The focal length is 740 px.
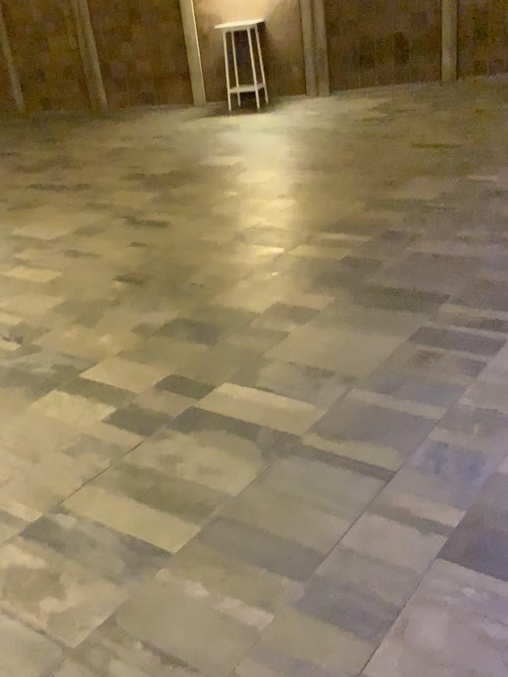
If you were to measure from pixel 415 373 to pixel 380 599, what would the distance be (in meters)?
1.41

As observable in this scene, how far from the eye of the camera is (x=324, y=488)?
106 inches

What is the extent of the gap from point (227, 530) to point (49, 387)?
1.53m

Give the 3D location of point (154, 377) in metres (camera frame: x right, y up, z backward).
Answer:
(-0.49, -0.19, -3.66)

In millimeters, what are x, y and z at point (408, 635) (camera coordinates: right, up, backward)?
(432, -829, -2040)

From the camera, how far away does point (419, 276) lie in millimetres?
4449

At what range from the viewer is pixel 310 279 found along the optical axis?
15.1 ft

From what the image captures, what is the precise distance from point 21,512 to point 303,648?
1257 mm

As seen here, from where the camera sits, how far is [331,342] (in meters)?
3.79

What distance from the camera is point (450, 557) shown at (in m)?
2.29

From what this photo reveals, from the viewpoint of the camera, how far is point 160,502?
273 cm

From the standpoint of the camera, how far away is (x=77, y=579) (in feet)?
7.84

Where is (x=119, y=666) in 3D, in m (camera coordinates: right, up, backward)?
(-0.38, -0.93, -2.05)

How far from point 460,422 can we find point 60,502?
161cm

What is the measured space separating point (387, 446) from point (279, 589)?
2.77ft

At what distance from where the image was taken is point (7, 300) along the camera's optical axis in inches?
192

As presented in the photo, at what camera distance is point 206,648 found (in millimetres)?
2075
